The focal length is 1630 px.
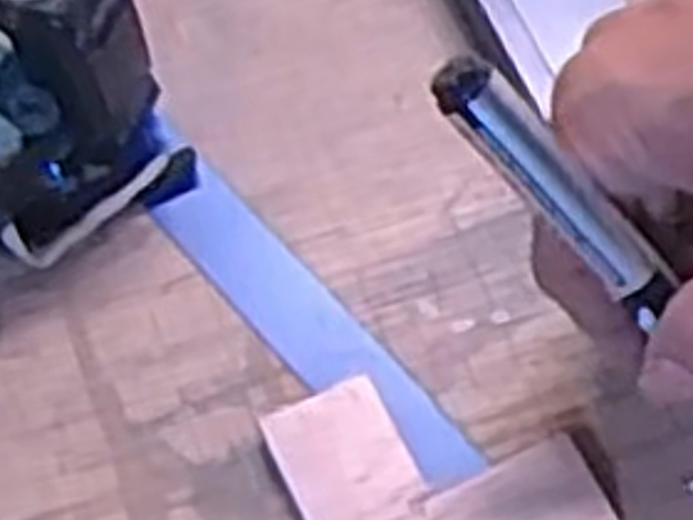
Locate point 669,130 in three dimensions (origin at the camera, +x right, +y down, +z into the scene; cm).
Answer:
(7.4, -3.0, 36.9)

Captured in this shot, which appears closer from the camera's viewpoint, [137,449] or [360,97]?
[137,449]

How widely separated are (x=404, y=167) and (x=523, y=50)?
5.0 centimetres

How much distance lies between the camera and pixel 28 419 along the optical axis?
444mm

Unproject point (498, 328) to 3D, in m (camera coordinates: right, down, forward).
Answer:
(0.042, 0.019, 0.454)

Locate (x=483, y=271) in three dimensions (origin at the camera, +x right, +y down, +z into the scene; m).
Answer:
(0.039, 0.003, 0.463)

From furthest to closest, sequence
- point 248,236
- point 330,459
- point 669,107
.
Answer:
1. point 248,236
2. point 330,459
3. point 669,107

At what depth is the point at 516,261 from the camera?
0.463 meters

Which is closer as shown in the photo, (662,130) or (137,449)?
(662,130)

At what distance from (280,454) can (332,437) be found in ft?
0.047

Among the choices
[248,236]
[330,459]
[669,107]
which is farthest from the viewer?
[248,236]

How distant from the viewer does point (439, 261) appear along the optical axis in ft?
1.529

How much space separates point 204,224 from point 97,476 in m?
0.081

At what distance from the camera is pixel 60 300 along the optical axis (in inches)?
18.21

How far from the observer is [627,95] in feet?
1.219

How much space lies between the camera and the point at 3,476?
1.430 feet

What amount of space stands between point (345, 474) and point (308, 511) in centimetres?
1.3

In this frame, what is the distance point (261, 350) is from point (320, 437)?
0.036 metres

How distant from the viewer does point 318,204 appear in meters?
0.477

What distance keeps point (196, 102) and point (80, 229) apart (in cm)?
5.5

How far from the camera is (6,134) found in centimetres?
43.9

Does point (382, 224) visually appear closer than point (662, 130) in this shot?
No

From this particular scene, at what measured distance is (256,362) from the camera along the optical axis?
45.0cm
